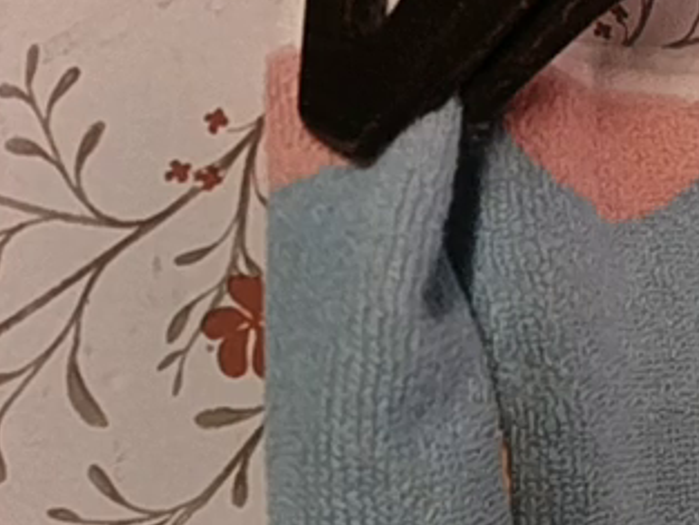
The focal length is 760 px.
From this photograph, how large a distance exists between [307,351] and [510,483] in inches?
1.29

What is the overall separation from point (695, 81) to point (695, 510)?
7.7 centimetres

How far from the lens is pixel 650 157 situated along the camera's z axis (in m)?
0.12

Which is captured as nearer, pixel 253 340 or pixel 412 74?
pixel 412 74

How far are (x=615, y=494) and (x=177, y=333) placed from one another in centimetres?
6.9

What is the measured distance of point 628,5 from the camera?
0.464 feet

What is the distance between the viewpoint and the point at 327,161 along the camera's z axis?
3.95 inches

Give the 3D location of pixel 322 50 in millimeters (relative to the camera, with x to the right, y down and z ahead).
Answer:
(-4, -28, 99)

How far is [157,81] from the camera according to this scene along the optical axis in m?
0.12

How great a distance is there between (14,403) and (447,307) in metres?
0.07

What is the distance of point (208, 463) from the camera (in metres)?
0.11

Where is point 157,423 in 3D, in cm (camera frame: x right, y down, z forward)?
(-2.9, 2.4, 10.9)

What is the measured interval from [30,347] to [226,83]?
0.05 metres

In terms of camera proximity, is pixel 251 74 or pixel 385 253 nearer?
pixel 385 253

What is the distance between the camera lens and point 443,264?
3.83 inches

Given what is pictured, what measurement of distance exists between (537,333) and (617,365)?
0.052ft

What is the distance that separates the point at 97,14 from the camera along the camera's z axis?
0.394 feet

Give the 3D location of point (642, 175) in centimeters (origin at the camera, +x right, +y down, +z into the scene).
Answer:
(4.8, -1.5, 11.8)

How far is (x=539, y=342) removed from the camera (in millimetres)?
102

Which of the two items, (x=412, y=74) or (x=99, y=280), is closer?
(x=412, y=74)

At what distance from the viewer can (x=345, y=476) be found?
8.4cm
